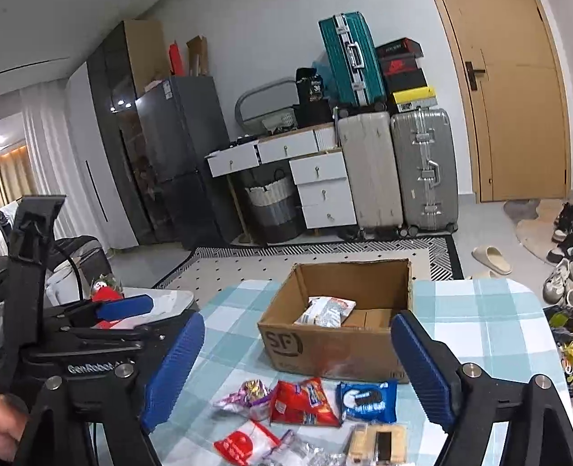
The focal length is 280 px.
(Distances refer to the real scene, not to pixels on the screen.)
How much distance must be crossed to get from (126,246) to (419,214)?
357.4 centimetres

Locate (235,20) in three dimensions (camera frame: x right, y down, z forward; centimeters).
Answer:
(-52.8, -209.2, 211.1)

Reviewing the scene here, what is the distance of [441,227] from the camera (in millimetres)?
1636

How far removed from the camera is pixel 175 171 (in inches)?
98.70

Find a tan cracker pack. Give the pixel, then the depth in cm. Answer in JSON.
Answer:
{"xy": [377, 446], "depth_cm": 22.8}

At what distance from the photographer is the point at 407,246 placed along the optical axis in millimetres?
1649

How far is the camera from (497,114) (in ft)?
5.218

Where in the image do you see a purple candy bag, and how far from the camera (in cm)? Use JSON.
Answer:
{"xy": [246, 397], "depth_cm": 33.4}

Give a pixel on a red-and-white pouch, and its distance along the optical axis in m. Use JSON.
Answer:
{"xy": [246, 442], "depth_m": 0.292}

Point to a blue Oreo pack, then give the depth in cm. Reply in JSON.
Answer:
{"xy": [368, 401], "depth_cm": 30.8}

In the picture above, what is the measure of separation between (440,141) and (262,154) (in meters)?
1.267

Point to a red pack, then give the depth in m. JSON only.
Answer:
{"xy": [300, 401], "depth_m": 0.314}

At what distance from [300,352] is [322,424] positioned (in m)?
0.116

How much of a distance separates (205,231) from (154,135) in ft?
3.683

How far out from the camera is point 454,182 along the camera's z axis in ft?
4.874

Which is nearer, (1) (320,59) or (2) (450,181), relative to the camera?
(2) (450,181)

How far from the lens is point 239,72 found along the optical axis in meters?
2.355

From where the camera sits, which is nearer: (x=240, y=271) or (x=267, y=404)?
(x=267, y=404)

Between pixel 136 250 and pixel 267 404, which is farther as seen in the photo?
pixel 136 250

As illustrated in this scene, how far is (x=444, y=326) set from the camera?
416 mm

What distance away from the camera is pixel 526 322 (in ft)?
1.093

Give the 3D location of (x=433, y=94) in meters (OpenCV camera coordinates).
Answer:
(0.941, -0.911, 1.454)
